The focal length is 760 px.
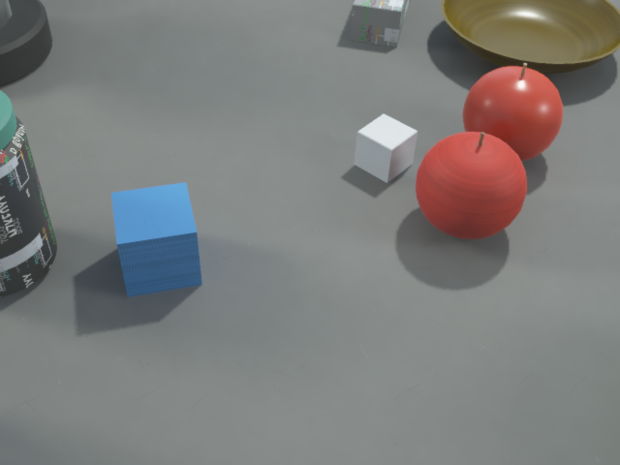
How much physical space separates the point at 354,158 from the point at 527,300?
7.05 inches

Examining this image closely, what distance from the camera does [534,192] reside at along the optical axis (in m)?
0.570

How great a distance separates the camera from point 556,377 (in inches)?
17.68

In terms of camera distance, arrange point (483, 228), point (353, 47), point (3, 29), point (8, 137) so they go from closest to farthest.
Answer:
point (8, 137), point (483, 228), point (3, 29), point (353, 47)

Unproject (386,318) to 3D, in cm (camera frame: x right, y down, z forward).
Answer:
(4.8, 5.4, 47.7)

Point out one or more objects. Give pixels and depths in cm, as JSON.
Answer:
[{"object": "bowl", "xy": [536, 31], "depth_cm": 73.7}, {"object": "cube", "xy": [156, 238], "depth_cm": 45.5}]

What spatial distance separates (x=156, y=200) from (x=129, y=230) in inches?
1.20

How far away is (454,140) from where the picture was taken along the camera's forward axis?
19.80 inches

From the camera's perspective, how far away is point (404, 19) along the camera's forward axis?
0.748m

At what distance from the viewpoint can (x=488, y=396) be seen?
17.23 inches

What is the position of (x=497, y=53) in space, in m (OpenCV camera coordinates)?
(0.160, -0.153, 0.646)

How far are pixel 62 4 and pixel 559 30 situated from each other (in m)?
0.492

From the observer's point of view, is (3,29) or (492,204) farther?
(3,29)

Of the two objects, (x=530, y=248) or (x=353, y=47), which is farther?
(x=353, y=47)

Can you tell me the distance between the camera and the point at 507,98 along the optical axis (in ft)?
1.800

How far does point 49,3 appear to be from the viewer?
0.755 metres

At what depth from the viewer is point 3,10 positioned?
0.648 m

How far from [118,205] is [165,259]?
0.045 m
